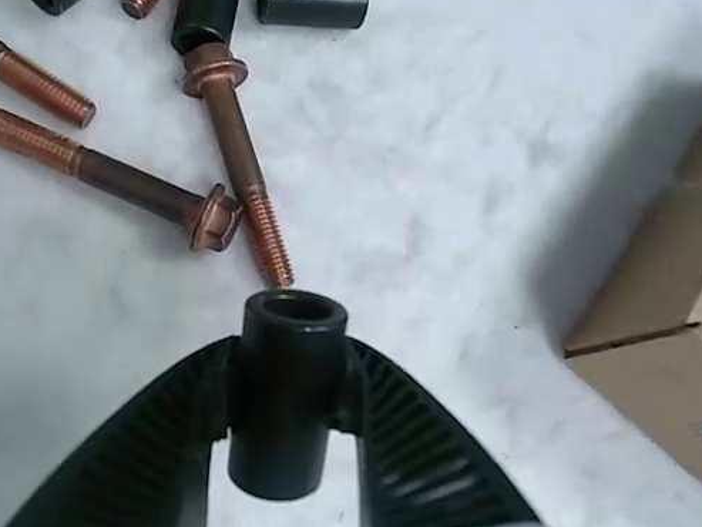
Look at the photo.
Input: closer to camera: the point at (175, 267) or the point at (366, 402)?
Output: point at (366, 402)
Input: So is the point at (447, 395) further from the camera than 410 mm, would you say?
Output: No
Input: Along the viewing direction, how far away is the point at (269, 195)? I need it in millimeters. No need to be exact. Leave out the unit.
Output: 194
Input: Calculate the distance from the point at (447, 395) to the point at (175, 267). I need it in millimeters. No need to be exact. Leave out the unit.
Output: 86
Input: Now find how far the point at (517, 436) is from the point at (366, 402). I need it in millimeters. No need to be exact. Leave out the unit.
Output: 93
Input: Quick sanity check: the point at (406, 212) more than 100 mm out from the camera?
Output: Yes
Input: How far does the point at (517, 436) lie from the point of view of this shot? I need it in millimeters. No need to be exact. Leave out the unit.
Output: 189
Input: Please verify whether the lens is less than 360 mm from the point at (178, 272).
Output: Yes
